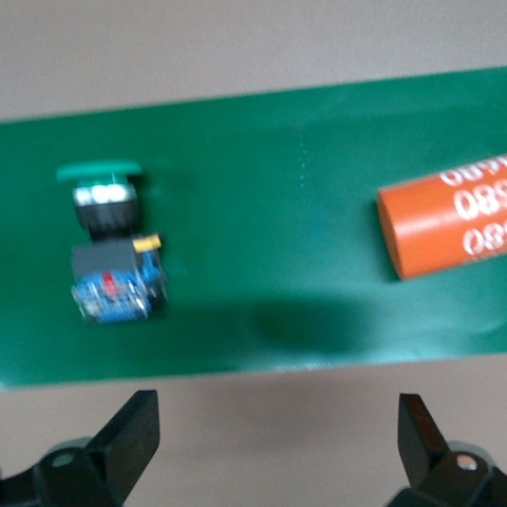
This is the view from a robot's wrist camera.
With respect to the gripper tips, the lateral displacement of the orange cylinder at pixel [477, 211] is 0.09 m to the right.
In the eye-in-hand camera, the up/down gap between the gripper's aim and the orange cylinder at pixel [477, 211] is 0.08 m up.
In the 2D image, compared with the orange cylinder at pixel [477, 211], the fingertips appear lower.
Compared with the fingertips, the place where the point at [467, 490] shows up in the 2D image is lower.
